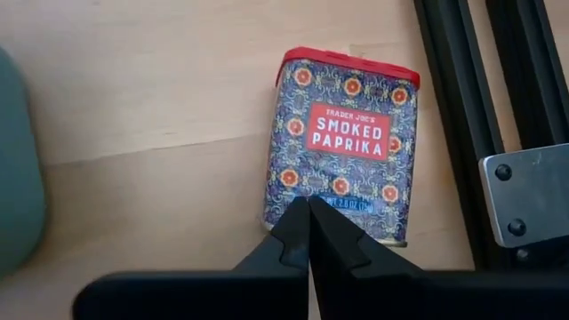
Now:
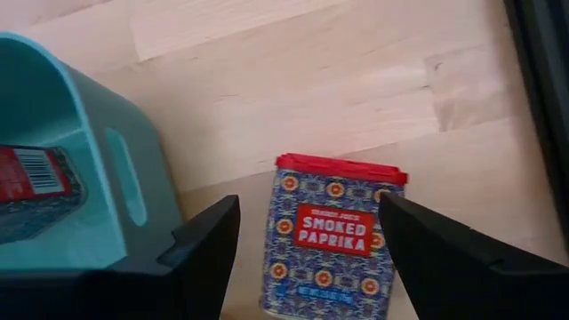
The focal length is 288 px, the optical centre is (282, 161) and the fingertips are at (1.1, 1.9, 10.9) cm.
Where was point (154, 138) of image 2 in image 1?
[17, 85]
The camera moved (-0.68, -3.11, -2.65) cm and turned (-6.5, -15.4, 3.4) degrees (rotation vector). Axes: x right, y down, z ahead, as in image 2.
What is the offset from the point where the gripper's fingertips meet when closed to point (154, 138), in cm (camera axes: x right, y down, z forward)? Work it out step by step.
Same point in image 1: (17, 85)
Lens distortion: small
Without the rotation = (17, 85) rotated by (6.5, 15.4, -3.4) degrees = (125, 77)
Parallax in y = 77 - 138 = -61 px
Pixels from centre = 77 - 161 = -84 px
Depth = (focal length * move down - pixels from centre * move ahead) / parallax = (288 * (-3.11) - (-84) * (-2.65)) / (-61) = (-895.68 - 222.6) / (-61) = -1118.28 / (-61) = 18.3 cm
Right of the camera = (x - centre x) * depth / focal length = (154 - 282) * 18.3 / 288 = -8.1 cm
Down from the camera = (y - centre y) * depth / focal length = (138 - 161) * 18.3 / 288 = -1.5 cm
Offset = (right, down, depth) - fingertips = (-8.1, -1.5, 18.3) - (1.1, 1.9, 10.9) = (-9.2, -3.4, 7.4) cm
If I closed now, would that point be between the fingertips? no
